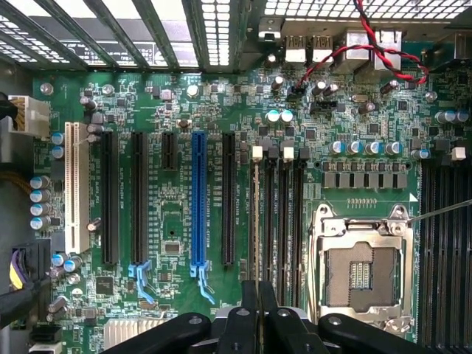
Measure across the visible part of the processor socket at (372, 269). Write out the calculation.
True span ≈ 7.7 cm
Opposite edges: (308, 269), (412, 269)
Span in the image = 412 - 308 = 104 px
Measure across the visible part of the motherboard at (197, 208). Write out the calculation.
True span ≈ 27.0 cm
Opposite edges: (35, 214), (420, 201)
Span in the image = sqrt((420 - 35)^2 + (214 - 201)^2) = 385 px
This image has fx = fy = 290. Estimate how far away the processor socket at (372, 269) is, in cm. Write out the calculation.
Depth = focal length * true span / span in the image = 290 * 7.7 / 104 = 21.5 cm
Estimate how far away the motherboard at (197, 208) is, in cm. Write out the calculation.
Depth = focal length * true span / span in the image = 290 * 27.0 / 385 = 20.3 cm
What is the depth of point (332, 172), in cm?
20.6
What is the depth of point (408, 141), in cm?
20.9
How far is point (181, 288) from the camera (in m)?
0.206
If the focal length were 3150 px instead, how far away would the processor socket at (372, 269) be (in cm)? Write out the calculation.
Depth = focal length * true span / span in the image = 3150 * 7.7 / 104 = 233.2 cm
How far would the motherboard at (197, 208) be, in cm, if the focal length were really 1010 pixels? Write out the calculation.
Depth = focal length * true span / span in the image = 1010 * 27.0 / 385 = 70.8 cm
